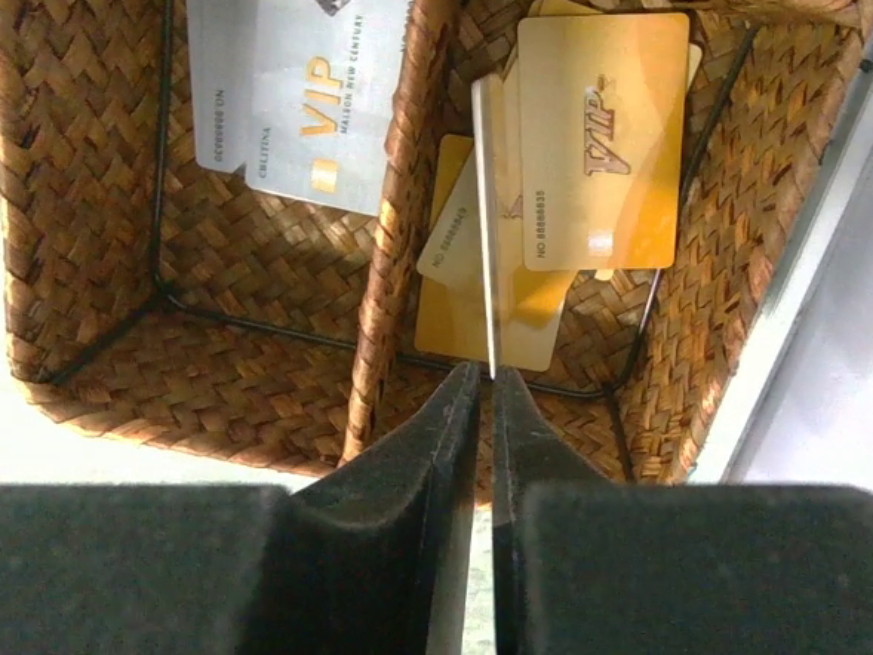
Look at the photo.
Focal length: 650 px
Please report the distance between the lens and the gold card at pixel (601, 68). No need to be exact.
21 cm
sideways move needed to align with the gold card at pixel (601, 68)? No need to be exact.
right: 3 cm
